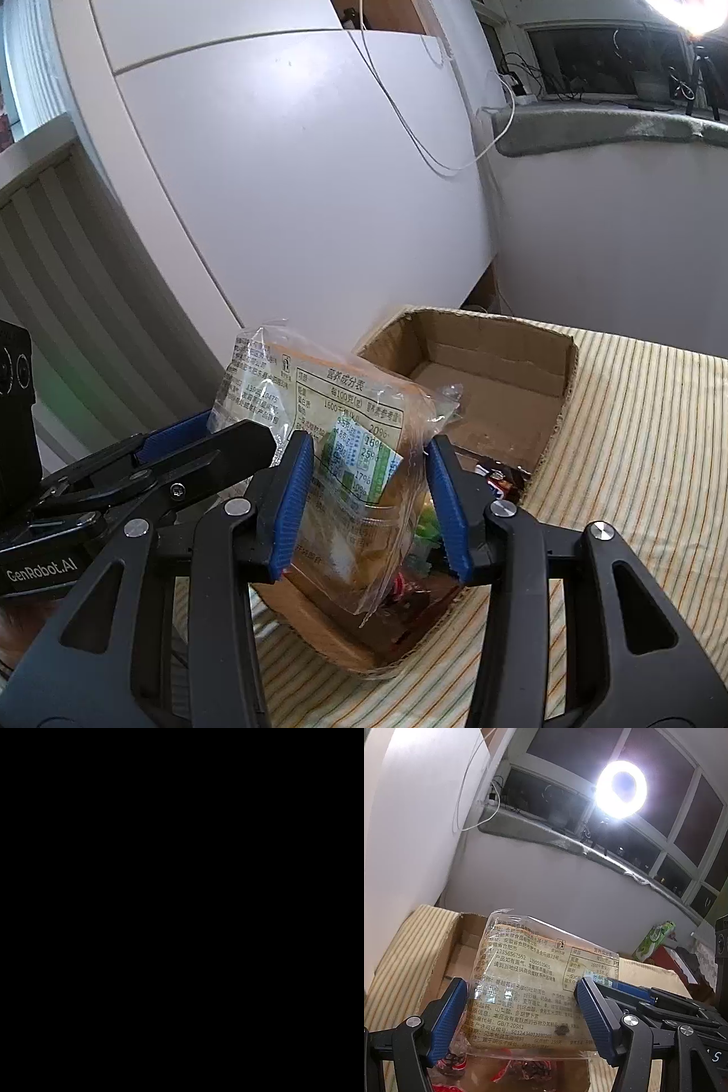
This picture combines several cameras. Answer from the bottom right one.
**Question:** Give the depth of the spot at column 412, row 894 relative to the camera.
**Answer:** The range from the camera to the spot at column 412, row 894 is 13.0 inches.

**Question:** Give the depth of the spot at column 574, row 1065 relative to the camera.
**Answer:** The range from the camera to the spot at column 574, row 1065 is 6.8 inches.

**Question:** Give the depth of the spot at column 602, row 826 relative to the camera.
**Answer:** The range from the camera to the spot at column 602, row 826 is 34.9 inches.

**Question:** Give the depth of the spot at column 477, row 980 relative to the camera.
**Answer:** The range from the camera to the spot at column 477, row 980 is 4.0 inches.

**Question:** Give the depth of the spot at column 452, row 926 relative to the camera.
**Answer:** The range from the camera to the spot at column 452, row 926 is 9.9 inches.

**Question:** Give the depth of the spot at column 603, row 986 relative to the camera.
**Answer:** The range from the camera to the spot at column 603, row 986 is 4.9 inches.

